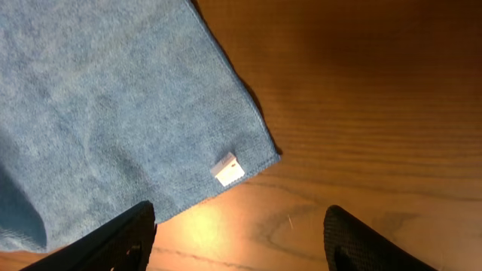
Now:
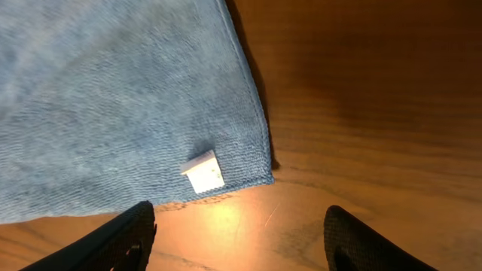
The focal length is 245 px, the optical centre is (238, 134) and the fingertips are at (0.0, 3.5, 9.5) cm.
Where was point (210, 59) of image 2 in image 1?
[212, 82]
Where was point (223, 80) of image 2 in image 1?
[225, 95]
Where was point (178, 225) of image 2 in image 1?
[174, 224]
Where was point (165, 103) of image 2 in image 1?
[184, 123]
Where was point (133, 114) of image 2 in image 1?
[163, 135]
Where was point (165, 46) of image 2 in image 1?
[178, 81]
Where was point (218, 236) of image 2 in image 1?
[205, 230]
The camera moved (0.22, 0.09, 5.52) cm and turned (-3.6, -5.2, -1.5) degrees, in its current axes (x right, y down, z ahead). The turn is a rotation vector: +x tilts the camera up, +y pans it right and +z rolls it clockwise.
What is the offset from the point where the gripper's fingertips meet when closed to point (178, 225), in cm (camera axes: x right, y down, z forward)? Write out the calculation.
Same point in image 1: (174, 224)
Lens distortion: small
With the camera's turn undone = (174, 224) rotated by (3.6, 5.2, 1.5) degrees = (196, 204)
Disparity in y = 204 − 225 = -21 px
Pixels from centre = 204 − 134 = 70 px
Depth = (focal length × move down − pixels from centre × move ahead) ÷ disparity = (245 × 0.09 − 70 × 5.52) ÷ (-21) = (22.05 − 386.4) ÷ (-21) = -364.35 ÷ (-21) = 17.4 cm
Right of the camera = (x − centre x) × depth ÷ focal length = (178 − 238) × 17.4 ÷ 245 = -4.3 cm
Down from the camera = (y − centre y) × depth ÷ focal length = (225 − 134) × 17.4 ÷ 245 = 6.5 cm
Offset = (right, down, depth) − fingertips = (-4.3, 6.5, 17.4) − (0.0, 3.5, 9.5) = (-4.3, 3.0, 7.9) cm
Between the fingers? no
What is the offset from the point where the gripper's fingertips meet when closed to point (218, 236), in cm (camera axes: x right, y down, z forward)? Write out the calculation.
Same point in image 1: (205, 230)
Lens distortion: small
With the camera's turn undone = (205, 230) rotated by (3.6, 5.2, 1.5) degrees = (226, 211)
Disparity in y = 211 − 236 = -25 px
Pixels from centre = 211 − 134 = 77 px
Depth = (focal length × move down − pixels from centre × move ahead) ÷ disparity = (245 × 0.09 − 77 × 5.52) ÷ (-25) = (22.05 − 425.04) ÷ (-25) = -402.99 ÷ (-25) = 16.1 cm
Right of the camera = (x − centre x) × depth ÷ focal length = (218 − 238) × 16.1 ÷ 245 = -1.3 cm
Down from the camera = (y − centre y) × depth ÷ focal length = (236 − 134) × 16.1 ÷ 245 = 6.7 cm
Offset = (right, down, depth) − fingertips = (-1.3, 6.7, 16.1) − (0.0, 3.5, 9.5) = (-1.3, 3.2, 6.6) cm
Between the fingers? no
